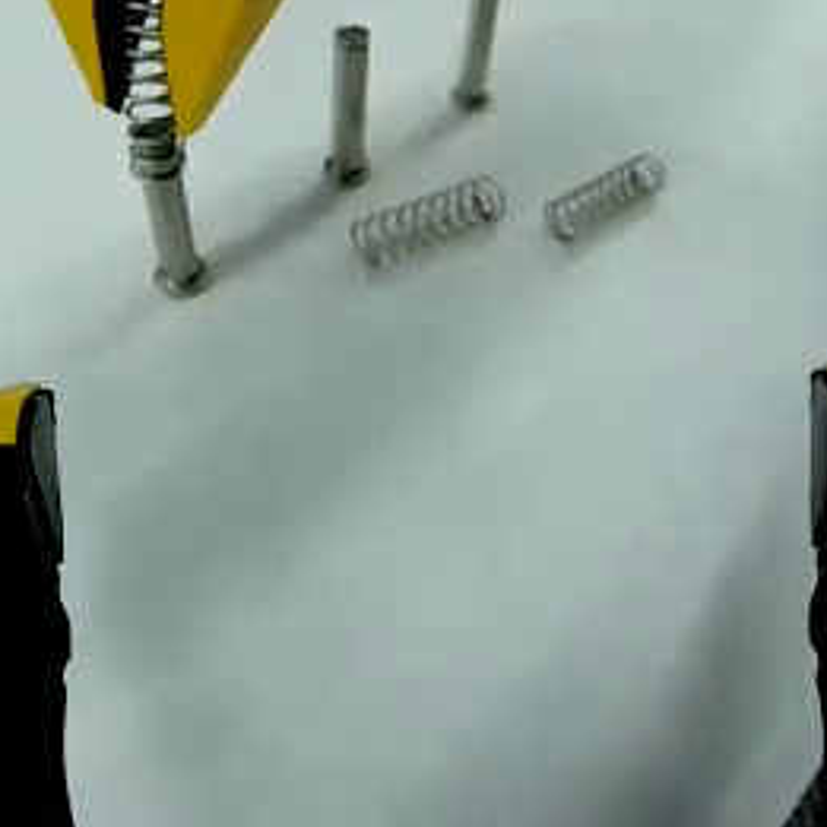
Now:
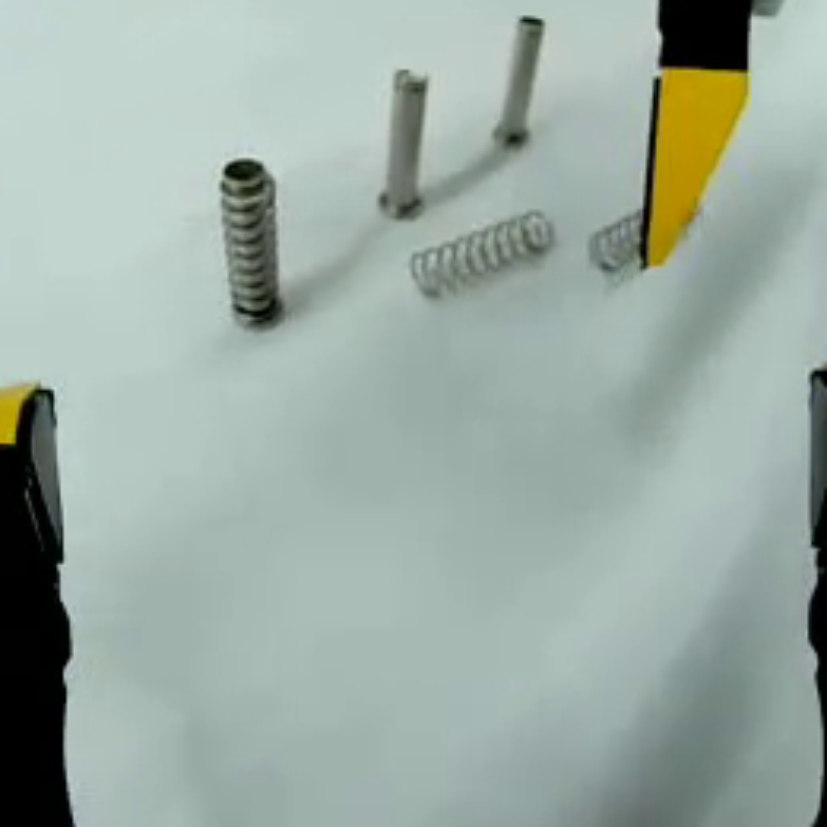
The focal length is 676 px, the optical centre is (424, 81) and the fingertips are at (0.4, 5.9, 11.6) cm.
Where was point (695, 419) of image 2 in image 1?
[667, 401]
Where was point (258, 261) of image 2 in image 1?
[180, 226]
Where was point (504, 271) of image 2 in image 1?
[452, 240]
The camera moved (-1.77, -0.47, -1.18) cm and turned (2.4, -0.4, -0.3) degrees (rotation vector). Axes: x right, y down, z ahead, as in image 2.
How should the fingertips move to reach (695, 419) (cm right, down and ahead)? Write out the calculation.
In image 1: (667, 401)
Lens distortion: too large to triangulate
Estimated depth ≈ 18.0 cm
Right of the camera ≈ 8.5 cm
Down from the camera ≈ 10.6 cm
From the fingertips = (right, down, depth) − fingertips = (8.5, 10.6, 18.0) − (0.4, 5.9, 11.6) = (8.1, 4.7, 6.4) cm
If I closed now, would that point be between the fingertips? no
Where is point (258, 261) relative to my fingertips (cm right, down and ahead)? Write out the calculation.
In image 1: (180, 226)
Lens distortion: too large to triangulate
Estimated depth ≈ 19.0 cm
Right of the camera ≈ -4.9 cm
Down from the camera ≈ 5.3 cm
From the fingertips = (right, down, depth) − fingertips = (-4.9, 5.3, 19.0) − (0.4, 5.9, 11.6) = (-5.3, -0.6, 7.4) cm
If I closed now, would that point be between the fingertips? no
